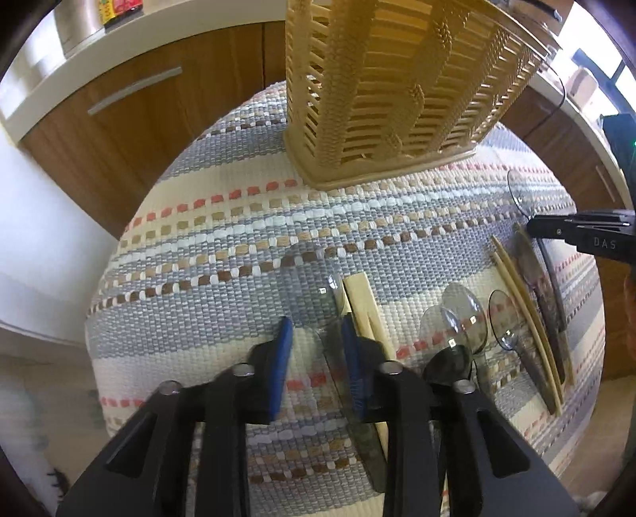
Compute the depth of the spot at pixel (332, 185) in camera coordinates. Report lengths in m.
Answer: 0.178 m from the camera.
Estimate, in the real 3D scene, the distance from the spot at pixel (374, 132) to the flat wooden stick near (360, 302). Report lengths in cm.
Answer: Straight line: 10.6 cm.
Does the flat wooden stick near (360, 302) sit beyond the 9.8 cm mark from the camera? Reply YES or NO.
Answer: YES
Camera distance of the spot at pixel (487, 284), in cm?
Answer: That's 17.3 cm.
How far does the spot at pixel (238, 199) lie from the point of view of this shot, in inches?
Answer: The depth is 6.8 in.
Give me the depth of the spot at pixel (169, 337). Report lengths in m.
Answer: That's 0.138 m.
